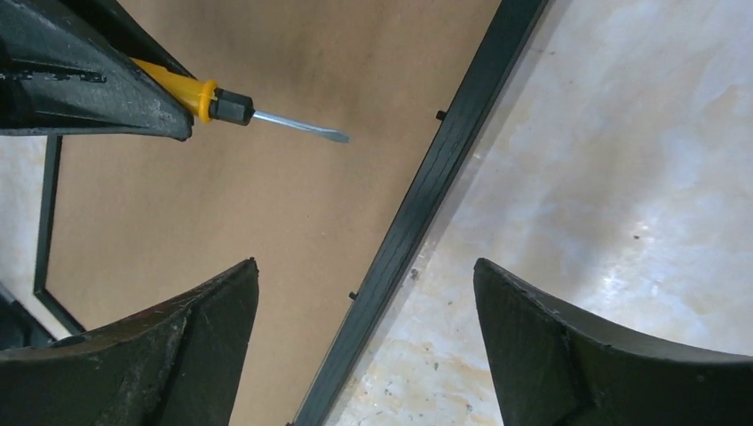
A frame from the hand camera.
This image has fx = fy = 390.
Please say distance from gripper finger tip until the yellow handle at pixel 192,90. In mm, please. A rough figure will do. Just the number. 106
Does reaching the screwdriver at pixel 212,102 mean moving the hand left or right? left
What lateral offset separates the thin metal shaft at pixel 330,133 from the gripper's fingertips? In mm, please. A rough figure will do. 21 to the left
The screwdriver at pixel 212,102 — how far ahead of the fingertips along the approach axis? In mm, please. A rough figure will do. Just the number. 64
